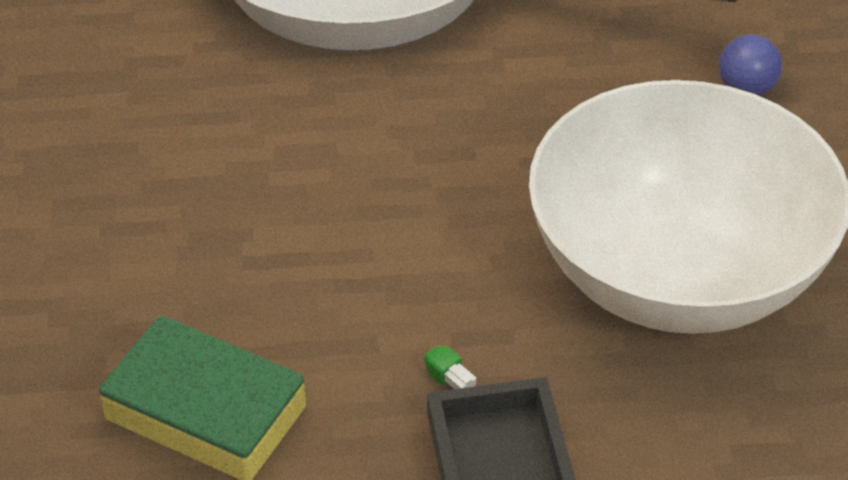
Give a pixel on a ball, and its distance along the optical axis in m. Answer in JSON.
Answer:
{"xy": [750, 64], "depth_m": 1.269}

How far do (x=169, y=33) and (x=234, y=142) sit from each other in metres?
0.13

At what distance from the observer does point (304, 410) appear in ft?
3.65

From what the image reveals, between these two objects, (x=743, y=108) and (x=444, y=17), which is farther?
(x=444, y=17)

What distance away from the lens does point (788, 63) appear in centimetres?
132.4

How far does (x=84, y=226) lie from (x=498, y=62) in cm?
31.6

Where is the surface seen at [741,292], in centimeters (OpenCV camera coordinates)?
(19.7, 3.3, 116.8)

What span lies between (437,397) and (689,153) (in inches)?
9.99

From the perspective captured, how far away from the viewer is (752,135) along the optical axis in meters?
1.20

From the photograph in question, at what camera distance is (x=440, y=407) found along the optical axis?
1087 millimetres

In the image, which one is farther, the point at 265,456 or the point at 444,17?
the point at 444,17

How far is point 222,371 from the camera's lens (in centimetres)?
109.5

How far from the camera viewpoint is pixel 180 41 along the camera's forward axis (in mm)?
1343

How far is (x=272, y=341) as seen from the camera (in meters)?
1.15

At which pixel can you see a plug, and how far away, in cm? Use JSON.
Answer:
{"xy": [448, 368], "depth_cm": 111.7}

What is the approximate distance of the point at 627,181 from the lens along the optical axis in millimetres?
1215

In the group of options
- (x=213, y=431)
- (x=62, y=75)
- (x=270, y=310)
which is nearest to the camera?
(x=213, y=431)

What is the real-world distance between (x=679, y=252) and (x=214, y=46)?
374 millimetres

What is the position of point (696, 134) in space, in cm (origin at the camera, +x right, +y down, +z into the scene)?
(17.6, -6.8, 121.4)
